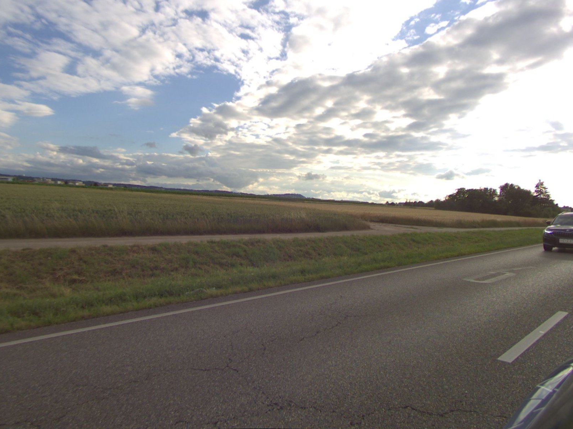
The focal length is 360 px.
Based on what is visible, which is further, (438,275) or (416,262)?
(416,262)

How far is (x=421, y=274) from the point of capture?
8.80 m

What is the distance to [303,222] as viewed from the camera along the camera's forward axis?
2010 centimetres

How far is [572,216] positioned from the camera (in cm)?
1819

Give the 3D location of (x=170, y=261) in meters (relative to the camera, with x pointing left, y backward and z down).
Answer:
(3.18, -9.54, 1.23)

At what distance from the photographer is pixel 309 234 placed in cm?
1772

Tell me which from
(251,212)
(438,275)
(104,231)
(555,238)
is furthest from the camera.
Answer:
(251,212)

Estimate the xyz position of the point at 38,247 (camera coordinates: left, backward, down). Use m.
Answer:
(6.67, -9.16, 0.86)

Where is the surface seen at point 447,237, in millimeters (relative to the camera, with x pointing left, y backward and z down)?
(-9441, -21655, 1315)

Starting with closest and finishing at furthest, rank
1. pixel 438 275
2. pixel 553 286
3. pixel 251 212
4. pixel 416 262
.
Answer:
pixel 553 286 → pixel 438 275 → pixel 416 262 → pixel 251 212

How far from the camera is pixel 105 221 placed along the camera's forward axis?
12956 millimetres

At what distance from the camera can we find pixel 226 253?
1102cm

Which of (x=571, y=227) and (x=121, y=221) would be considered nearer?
(x=121, y=221)

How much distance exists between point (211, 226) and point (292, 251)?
15.4 ft

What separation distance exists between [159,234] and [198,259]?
15.0 feet

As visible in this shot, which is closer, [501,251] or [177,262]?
[177,262]

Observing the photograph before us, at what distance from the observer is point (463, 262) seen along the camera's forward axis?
1108 centimetres

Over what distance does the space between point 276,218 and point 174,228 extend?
610 centimetres

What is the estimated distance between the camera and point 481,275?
29.2 feet

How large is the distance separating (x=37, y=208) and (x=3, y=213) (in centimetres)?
203

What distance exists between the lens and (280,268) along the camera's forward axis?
9672 mm

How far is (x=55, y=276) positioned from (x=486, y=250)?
49.5ft

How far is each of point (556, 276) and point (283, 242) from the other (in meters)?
7.93
